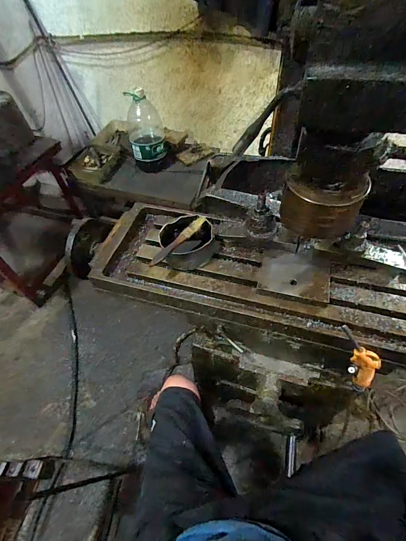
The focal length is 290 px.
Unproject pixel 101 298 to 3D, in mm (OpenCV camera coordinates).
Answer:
(-559, 156, 1584)

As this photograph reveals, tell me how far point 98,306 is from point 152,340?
1.230 ft

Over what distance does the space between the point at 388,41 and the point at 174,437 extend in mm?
668

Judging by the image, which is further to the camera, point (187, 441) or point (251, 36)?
point (251, 36)

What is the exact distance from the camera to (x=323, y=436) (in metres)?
1.00

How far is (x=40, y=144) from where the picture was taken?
1436mm

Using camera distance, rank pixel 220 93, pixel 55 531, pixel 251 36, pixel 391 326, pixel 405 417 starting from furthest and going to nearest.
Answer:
pixel 220 93 → pixel 251 36 → pixel 405 417 → pixel 55 531 → pixel 391 326

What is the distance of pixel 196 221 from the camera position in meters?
0.59

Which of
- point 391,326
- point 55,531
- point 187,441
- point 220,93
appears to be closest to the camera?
point 391,326

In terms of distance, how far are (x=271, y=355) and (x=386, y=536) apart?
0.33 metres

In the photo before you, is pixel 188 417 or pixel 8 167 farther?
pixel 8 167

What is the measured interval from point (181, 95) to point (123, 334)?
134.0 cm

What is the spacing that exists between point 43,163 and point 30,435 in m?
1.27

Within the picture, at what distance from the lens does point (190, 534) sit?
1.484ft

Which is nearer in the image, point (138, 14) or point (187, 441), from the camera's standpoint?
point (187, 441)

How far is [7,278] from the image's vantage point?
1.53 m

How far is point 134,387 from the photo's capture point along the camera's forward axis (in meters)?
1.30

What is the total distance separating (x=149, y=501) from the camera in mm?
516

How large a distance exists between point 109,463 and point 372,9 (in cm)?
139.4

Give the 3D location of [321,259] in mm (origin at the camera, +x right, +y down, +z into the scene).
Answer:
(231, -21, 562)

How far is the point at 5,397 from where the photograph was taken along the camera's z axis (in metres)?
1.30

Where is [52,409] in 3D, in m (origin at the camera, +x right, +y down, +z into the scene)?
(-0.664, 0.615, 1.267)

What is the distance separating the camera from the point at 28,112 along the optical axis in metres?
1.75
